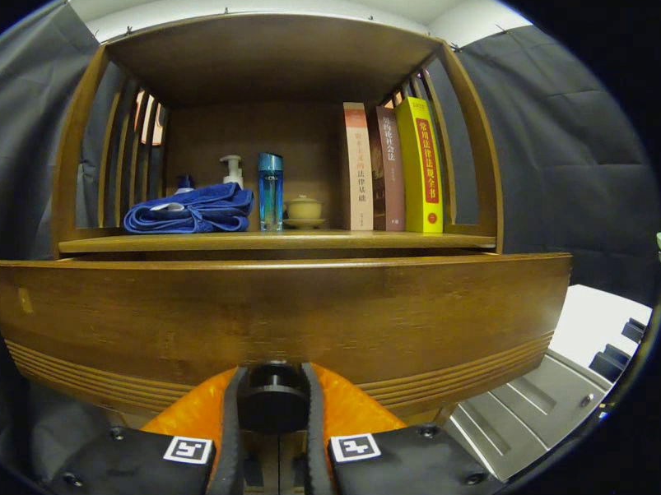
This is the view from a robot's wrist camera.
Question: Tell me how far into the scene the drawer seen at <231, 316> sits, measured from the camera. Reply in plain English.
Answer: The distance between the lens and the drawer seen at <231, 316> is 13.9 cm.

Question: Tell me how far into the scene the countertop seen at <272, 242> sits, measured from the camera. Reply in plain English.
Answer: The distance between the lens and the countertop seen at <272, 242> is 25.7 cm.

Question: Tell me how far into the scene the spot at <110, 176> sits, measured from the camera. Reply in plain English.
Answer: The distance between the lens and the spot at <110, 176> is 33.1 cm.

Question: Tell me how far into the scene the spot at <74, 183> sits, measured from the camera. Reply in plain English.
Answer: The distance between the lens and the spot at <74, 183> is 22.9 cm.

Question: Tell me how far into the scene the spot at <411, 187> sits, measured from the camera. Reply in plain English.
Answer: The distance between the lens and the spot at <411, 187> is 46.7 cm.

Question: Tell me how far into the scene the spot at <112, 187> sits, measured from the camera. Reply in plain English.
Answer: The distance between the lens and the spot at <112, 187> is 34.0 cm.

